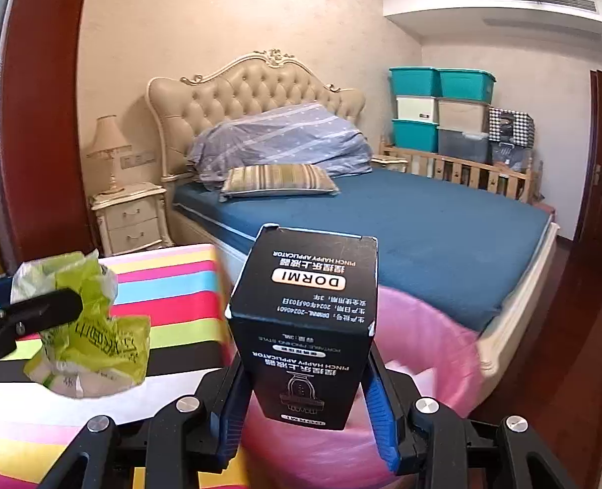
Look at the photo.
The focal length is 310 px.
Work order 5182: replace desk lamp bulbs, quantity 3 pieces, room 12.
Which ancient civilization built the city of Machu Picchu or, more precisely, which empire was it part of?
Machu Picchu was built by the Inca Empire.
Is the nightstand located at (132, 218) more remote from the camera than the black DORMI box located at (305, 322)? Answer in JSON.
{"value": true}
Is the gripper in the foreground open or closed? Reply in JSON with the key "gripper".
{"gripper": "closed"}
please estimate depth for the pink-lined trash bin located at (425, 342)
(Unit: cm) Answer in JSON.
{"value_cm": 34.1}
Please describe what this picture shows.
In a bedroom, a gripper holds a small black box over a pink plastic-lined bin, with a colorful striped surface to the left and a large bed behind.
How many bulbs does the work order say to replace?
The work order says to replace 3 bulbs.
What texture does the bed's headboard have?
The headboard is padded and tufted with buttons.
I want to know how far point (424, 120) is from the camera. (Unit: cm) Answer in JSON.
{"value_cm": 299.8}
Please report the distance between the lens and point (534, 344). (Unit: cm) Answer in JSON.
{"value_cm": 126.3}
